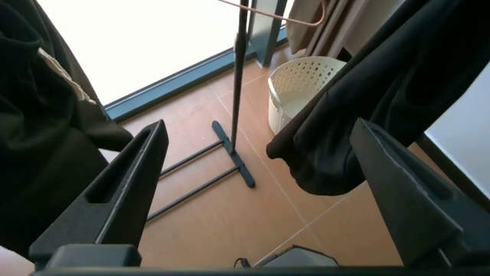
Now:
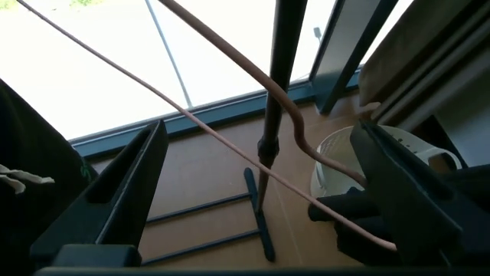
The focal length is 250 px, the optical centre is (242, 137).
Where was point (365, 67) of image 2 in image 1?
[290, 17]
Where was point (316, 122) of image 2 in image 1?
[261, 74]
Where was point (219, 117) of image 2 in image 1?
[173, 90]
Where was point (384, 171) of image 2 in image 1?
on the gripper
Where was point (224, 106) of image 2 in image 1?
[175, 79]
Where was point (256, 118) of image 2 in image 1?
[207, 84]
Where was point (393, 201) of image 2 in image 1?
on the gripper
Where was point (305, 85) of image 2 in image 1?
hidden
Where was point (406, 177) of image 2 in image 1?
on the gripper
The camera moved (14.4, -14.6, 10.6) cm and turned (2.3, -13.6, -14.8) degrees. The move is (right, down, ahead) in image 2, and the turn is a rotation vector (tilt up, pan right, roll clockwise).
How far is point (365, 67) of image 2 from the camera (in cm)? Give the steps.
Same point in image 1: (290, 17)
Lens distortion: small
With the camera's turn undone = (290, 17) rotated by (-2.3, 13.6, 14.8) degrees = (385, 44)
Shift in y = 44 - 67 = -23 px
Pixels from centre = 44 - 137 = -93 px
Depth = (focal length * move down - pixels from centre * move ahead) / shift = (250 * (-14.6) - (-93) * 10.6) / (-23) = (-3650 - (-985.8)) / (-23) = -2664.2 / (-23) = 115.8 cm
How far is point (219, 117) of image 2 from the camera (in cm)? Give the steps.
Same point in image 1: (173, 90)
Lens distortion: small
With the camera's turn undone = (173, 90) rotated by (-2.3, 13.6, 14.8) degrees = (246, 94)
Shift in x = 246 - 219 = 27 px
Pixels from centre = 246 - 242 = 4 px
Depth = (focal length * move right - pixels from centre * move ahead) / shift = (250 * 14.4 - 4 * 10.6) / 27 = (3600 - 42.4) / 27 = 3557.6 / 27 = 131.8 cm
